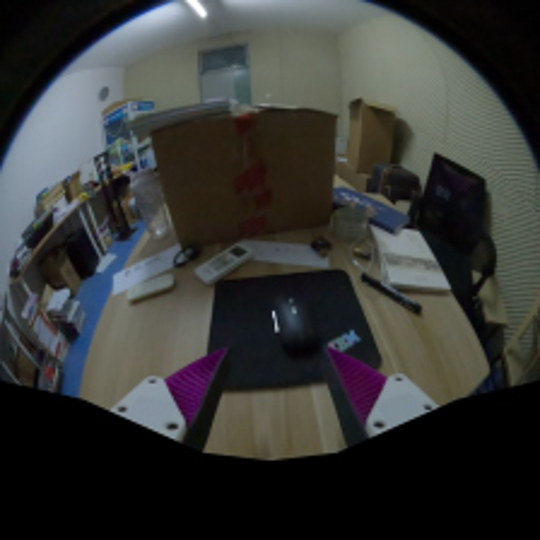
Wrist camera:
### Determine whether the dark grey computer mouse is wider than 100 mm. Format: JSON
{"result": false}

